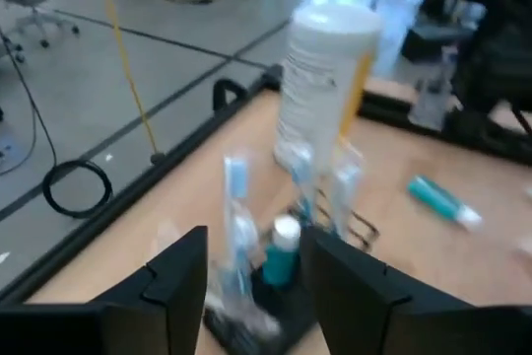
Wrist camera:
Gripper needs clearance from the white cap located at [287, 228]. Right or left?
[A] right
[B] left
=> [B]
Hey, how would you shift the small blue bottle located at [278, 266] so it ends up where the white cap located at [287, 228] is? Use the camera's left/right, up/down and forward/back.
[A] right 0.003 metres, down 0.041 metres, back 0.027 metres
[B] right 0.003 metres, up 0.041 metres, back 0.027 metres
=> [B]
